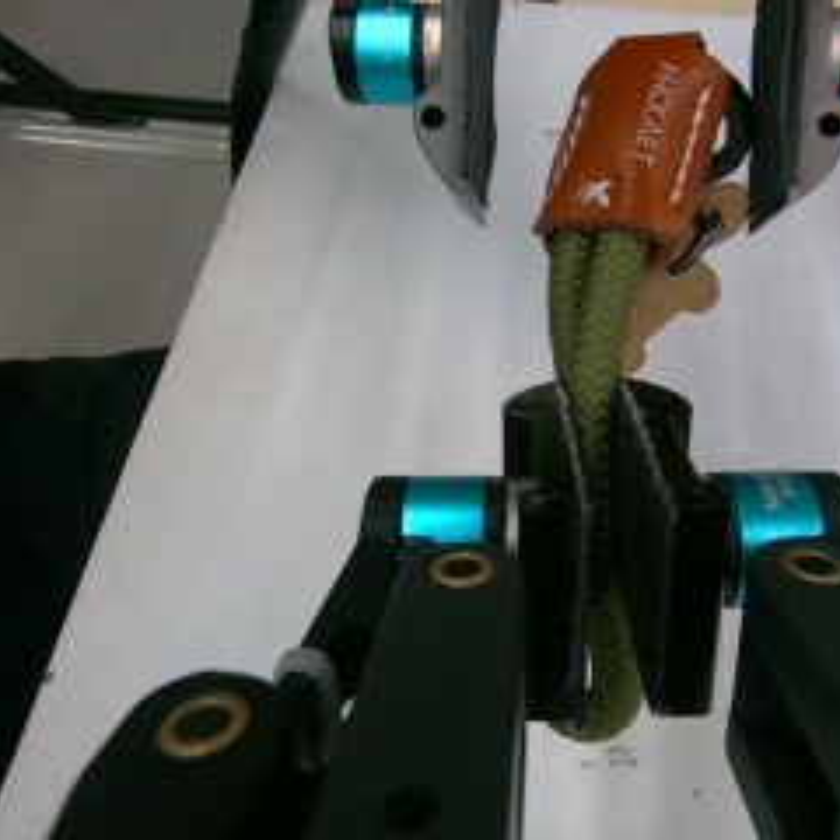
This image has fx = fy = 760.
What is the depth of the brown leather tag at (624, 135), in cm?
9.0
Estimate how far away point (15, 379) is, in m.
0.42
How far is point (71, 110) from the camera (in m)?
1.25
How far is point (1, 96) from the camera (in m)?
1.27
